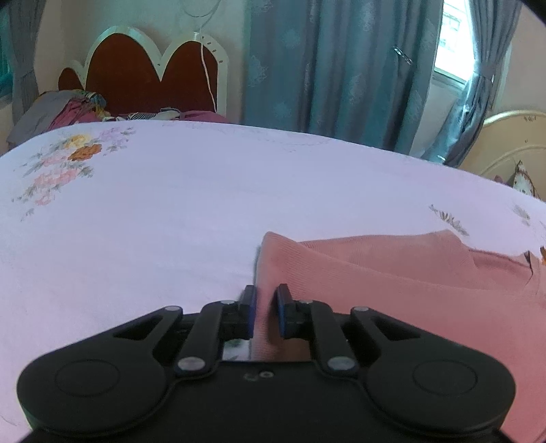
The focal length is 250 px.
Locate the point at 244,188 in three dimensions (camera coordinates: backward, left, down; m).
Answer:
(-0.250, 0.023, -0.042)

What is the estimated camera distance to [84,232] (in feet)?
0.60

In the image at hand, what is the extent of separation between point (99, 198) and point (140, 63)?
4.516 feet

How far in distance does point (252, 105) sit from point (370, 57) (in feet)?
2.01

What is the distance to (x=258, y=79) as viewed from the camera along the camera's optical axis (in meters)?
1.03

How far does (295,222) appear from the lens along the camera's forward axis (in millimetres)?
214

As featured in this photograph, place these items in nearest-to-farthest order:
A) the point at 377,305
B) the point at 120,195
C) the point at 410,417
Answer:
the point at 410,417
the point at 377,305
the point at 120,195

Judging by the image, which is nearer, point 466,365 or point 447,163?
point 466,365

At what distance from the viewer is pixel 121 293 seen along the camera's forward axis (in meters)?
0.15

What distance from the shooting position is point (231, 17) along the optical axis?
923 mm

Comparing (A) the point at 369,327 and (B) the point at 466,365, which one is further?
(A) the point at 369,327

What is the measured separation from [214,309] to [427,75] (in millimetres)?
1219

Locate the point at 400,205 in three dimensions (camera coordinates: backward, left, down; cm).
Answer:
(-25.1, -14.6, -2.8)

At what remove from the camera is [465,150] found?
3.097 feet

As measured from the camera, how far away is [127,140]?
0.34 m

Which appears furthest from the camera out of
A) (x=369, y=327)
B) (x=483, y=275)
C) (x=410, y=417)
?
(x=483, y=275)

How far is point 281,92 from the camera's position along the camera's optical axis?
1.04 metres

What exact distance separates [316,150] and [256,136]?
92 millimetres

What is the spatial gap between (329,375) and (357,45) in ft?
3.95

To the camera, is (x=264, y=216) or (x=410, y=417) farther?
(x=264, y=216)

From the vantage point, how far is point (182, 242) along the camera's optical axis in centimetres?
18.9

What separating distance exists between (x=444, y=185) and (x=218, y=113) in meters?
1.20

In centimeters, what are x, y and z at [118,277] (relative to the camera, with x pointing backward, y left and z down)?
(-15.7, 10.6, 3.3)
